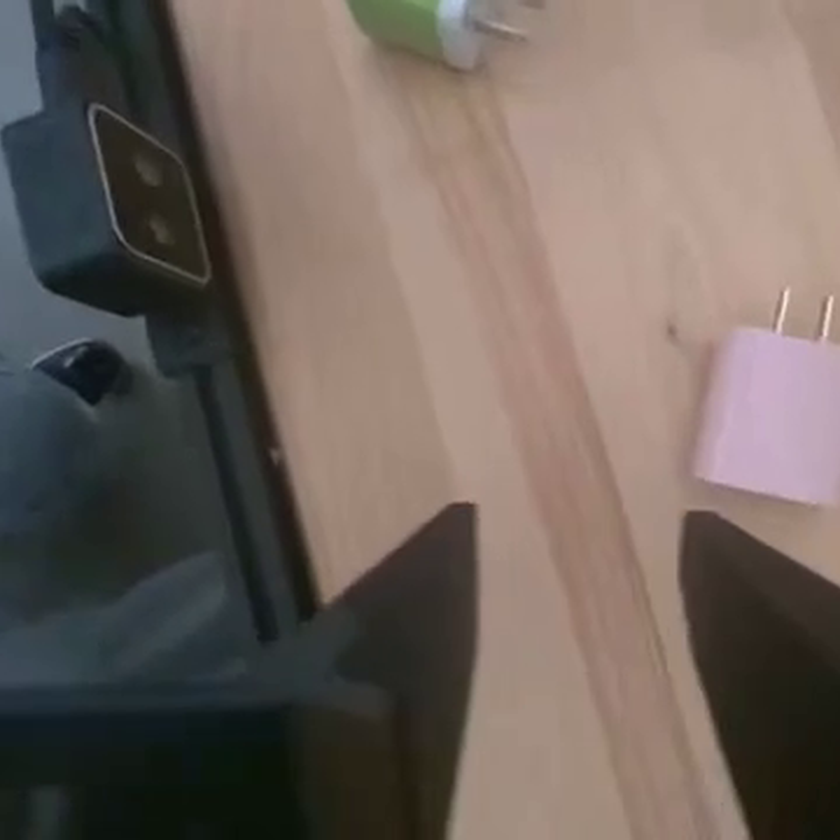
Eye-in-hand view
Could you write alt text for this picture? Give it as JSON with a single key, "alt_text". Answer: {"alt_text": "Close view of a light wooden surface with a pink plug adapter and a green and white one, with dark gripper jaws at the bottom and black equipment along the left."}
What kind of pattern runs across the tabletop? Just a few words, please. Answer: Wood grain with darker streaks
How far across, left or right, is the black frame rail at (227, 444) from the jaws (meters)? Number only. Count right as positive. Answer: -0.100
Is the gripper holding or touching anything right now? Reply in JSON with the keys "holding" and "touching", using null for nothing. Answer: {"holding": null, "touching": null}
